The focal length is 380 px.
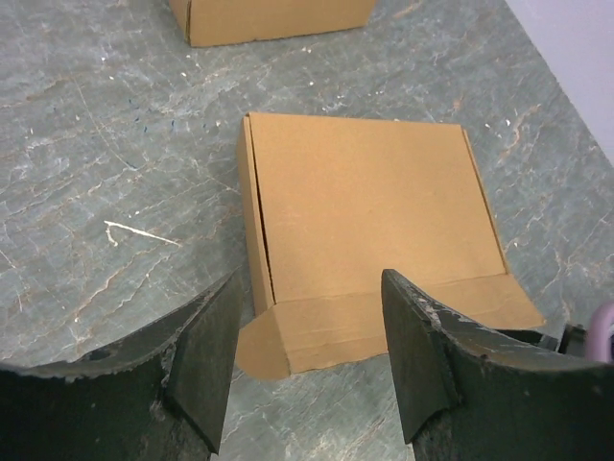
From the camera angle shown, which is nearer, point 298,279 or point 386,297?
point 386,297

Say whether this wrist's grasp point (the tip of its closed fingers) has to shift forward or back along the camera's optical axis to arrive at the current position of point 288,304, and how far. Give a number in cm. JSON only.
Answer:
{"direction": "forward", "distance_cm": 14.8}

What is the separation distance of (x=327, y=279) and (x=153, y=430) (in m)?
0.253

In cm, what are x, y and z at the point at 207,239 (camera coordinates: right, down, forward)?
(-10.0, 0.9, 35.7)

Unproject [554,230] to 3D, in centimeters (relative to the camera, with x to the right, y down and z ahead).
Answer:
(34.4, 0.0, 52.7)

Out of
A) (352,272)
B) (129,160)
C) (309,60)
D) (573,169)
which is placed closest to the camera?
(352,272)

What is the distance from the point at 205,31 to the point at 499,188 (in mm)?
425

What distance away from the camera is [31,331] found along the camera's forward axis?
11.31 inches

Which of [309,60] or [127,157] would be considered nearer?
[127,157]

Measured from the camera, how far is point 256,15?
42.5cm

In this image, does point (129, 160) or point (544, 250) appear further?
point (544, 250)

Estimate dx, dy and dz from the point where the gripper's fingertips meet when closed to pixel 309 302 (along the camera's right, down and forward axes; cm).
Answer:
(0.0, 3.9, 15.6)

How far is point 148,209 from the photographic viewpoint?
0.348 meters

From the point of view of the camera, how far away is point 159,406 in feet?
0.232

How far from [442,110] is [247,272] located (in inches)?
14.46

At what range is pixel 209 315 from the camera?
0.102m

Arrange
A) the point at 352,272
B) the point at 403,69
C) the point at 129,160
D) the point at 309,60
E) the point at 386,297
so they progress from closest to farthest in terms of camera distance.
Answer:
the point at 386,297
the point at 352,272
the point at 129,160
the point at 309,60
the point at 403,69

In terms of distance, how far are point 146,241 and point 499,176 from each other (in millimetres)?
463

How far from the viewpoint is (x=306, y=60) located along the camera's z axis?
476 mm

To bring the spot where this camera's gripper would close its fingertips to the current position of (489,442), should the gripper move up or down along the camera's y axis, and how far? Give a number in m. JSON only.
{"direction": "down", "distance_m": 0.017}

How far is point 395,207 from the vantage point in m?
0.366

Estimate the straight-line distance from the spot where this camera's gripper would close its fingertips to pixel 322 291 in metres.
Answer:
0.168

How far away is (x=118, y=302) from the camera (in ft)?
1.031

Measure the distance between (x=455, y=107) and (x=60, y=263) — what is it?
1.714ft

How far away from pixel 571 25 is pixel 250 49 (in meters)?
0.582

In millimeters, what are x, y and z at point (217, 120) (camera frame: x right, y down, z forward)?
(-103, -118, 404)

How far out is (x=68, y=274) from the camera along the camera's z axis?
30.9 cm
